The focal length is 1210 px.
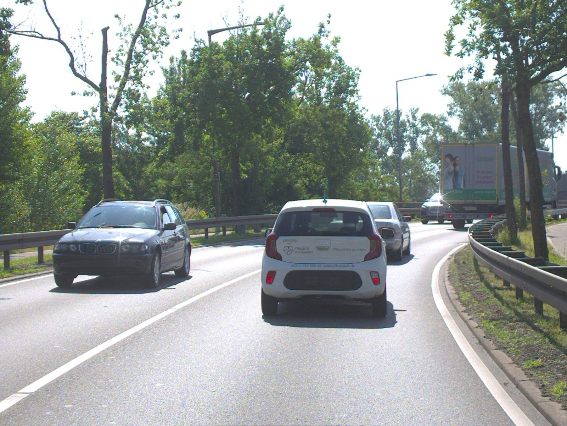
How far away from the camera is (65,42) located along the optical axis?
32002 millimetres

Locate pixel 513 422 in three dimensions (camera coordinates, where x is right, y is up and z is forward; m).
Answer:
(1.54, -1.39, 8.16)

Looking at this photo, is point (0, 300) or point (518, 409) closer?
point (518, 409)

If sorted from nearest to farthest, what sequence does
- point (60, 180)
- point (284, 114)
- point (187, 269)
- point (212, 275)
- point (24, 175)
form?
point (212, 275) → point (187, 269) → point (24, 175) → point (60, 180) → point (284, 114)

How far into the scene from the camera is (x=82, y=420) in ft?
27.1

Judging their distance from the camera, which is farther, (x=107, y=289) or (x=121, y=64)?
(x=121, y=64)

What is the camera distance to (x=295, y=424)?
8.25m

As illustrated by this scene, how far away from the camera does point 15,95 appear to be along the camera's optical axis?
35421mm

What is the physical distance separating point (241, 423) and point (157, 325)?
20.6 feet

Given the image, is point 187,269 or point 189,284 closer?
point 189,284

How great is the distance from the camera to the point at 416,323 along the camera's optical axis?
14525 mm

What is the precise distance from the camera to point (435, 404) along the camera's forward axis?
29.0 feet

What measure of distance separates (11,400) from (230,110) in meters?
35.2

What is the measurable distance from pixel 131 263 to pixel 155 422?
12254mm

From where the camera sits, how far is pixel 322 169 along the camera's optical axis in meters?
62.5

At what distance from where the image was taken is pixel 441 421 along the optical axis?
8228 mm

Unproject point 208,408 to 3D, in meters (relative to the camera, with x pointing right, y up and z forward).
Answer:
(-0.54, -1.39, 8.69)

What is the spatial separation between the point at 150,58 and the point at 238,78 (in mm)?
9732

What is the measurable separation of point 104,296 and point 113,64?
16.2m

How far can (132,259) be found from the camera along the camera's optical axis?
19.7m

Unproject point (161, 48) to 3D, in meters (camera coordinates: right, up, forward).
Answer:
(-3.35, 4.48, 33.30)

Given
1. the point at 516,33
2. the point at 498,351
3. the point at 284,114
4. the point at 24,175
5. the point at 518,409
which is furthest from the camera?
the point at 284,114

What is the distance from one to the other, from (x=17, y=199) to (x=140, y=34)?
7.59 m
